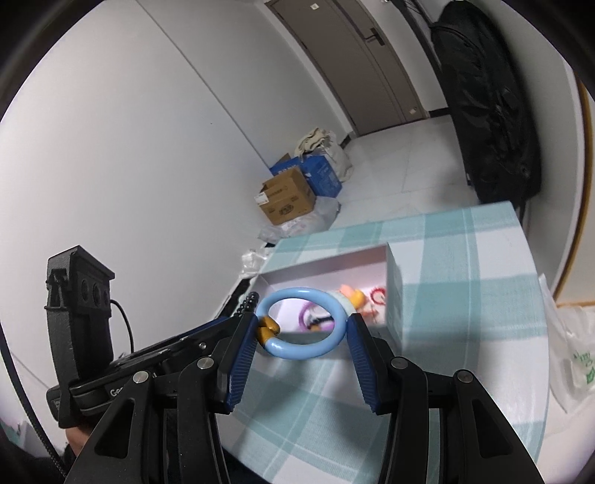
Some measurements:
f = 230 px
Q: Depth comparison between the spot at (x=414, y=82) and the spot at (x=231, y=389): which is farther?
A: spot at (x=414, y=82)
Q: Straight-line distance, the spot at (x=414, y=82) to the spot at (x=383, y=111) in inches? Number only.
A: 19.3
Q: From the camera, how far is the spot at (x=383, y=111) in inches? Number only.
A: 75.5
